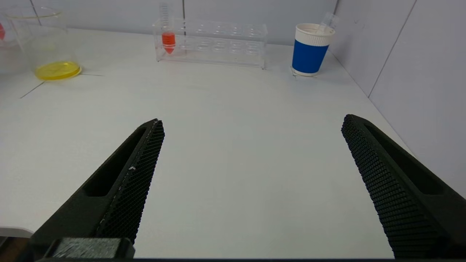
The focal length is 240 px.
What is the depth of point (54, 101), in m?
0.37
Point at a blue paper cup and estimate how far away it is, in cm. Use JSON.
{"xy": [311, 42], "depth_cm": 45.6}
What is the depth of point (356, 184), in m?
0.28
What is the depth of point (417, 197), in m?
0.07
